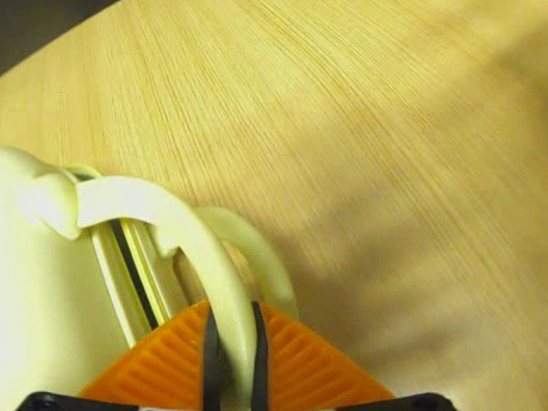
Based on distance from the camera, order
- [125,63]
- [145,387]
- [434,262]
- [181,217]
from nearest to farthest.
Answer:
1. [145,387]
2. [181,217]
3. [434,262]
4. [125,63]

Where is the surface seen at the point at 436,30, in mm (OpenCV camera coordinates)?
(171, -192, 323)

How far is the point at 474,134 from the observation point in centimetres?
27.3

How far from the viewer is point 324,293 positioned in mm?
257

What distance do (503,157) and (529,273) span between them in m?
0.10

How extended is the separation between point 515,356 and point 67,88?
55.9cm

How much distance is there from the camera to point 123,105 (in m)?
0.38

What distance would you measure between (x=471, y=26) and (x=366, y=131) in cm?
18.8

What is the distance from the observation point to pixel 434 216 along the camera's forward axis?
0.26 meters

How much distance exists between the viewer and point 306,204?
28.8cm

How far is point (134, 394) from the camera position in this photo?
0.281 ft

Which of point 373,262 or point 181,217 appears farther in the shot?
point 373,262

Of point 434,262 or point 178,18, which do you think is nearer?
point 434,262

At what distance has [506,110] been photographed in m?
0.27

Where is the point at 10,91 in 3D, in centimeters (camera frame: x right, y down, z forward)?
(-40.0, -18.4, 45.3)

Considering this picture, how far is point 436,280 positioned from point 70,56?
0.54 metres

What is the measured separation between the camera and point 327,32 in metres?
0.35

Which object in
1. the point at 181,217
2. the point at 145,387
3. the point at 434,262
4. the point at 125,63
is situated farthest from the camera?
the point at 125,63

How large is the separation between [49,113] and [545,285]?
0.55 m

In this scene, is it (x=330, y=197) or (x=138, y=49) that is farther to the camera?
(x=138, y=49)

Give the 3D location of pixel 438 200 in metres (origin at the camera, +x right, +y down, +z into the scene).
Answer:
(0.121, 0.000, 0.262)

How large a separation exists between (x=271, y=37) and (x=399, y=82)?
0.15 meters

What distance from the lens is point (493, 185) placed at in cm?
25.4
